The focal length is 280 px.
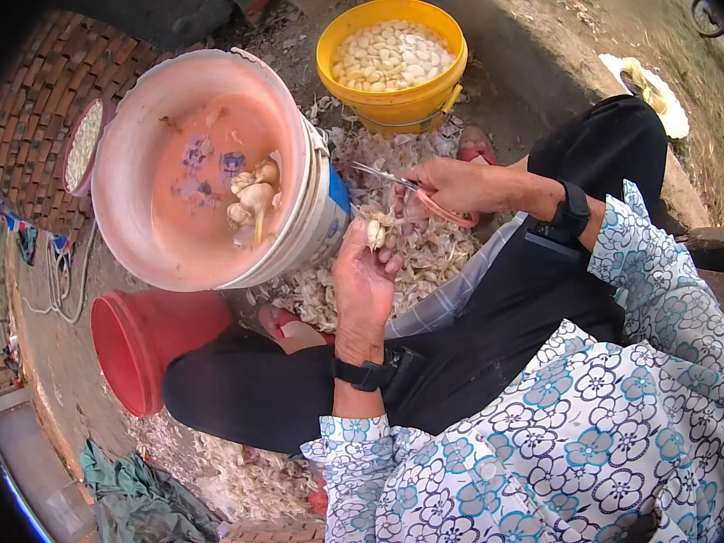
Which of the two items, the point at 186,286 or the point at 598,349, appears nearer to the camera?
the point at 598,349

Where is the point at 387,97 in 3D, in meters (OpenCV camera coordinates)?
(0.035, -0.276, 0.379)

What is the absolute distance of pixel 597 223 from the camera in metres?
0.19

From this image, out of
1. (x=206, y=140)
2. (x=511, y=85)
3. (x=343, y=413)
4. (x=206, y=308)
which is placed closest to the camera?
(x=343, y=413)

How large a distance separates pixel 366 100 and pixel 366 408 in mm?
444

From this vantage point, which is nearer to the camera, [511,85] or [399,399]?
[399,399]

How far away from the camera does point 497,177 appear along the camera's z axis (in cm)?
22.6

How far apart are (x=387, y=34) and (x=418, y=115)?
0.657 feet

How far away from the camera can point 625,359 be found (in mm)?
134

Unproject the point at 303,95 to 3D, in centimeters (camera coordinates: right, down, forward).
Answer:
(-17.5, -50.0, 66.9)

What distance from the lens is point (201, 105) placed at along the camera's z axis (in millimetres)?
330

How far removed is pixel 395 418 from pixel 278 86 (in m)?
0.41

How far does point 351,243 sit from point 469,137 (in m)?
0.45

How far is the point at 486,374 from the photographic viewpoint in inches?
9.25

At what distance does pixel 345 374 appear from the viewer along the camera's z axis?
0.923ft

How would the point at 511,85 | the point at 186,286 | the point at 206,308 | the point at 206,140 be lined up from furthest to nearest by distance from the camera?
1. the point at 206,308
2. the point at 511,85
3. the point at 206,140
4. the point at 186,286

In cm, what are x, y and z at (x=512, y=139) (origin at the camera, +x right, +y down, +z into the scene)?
(36.4, -32.9, 55.9)

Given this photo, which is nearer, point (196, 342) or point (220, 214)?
point (220, 214)

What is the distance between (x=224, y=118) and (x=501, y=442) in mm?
522

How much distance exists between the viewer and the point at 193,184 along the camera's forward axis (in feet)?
1.23

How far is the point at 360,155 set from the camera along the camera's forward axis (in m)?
0.60

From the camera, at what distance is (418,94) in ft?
1.21

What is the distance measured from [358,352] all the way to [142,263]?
318 mm
